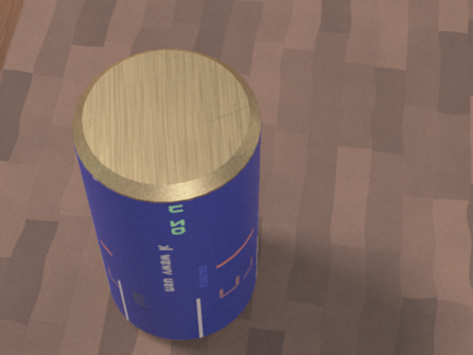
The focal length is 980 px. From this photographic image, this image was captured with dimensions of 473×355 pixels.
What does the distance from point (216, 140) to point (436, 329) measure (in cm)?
15.5

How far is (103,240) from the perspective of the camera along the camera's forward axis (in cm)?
37.3

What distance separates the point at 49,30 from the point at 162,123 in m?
0.208

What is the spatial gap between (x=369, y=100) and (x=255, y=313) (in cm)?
13.2

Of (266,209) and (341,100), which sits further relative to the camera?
(341,100)

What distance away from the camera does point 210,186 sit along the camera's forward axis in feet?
1.066

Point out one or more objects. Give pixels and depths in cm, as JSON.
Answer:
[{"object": "can", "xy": [173, 188], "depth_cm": 32.2}]

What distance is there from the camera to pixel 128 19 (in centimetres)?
52.4

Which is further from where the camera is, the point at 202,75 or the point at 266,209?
the point at 266,209

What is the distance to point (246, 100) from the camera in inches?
13.42

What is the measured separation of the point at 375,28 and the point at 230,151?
217 millimetres

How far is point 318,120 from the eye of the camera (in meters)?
0.487

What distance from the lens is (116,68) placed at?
0.349 m

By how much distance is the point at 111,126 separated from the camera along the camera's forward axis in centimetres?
33.5

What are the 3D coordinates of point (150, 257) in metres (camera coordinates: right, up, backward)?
(-0.032, -0.029, -0.357)

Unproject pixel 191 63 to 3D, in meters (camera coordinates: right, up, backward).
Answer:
(-0.016, 0.041, -0.350)

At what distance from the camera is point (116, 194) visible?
327 millimetres
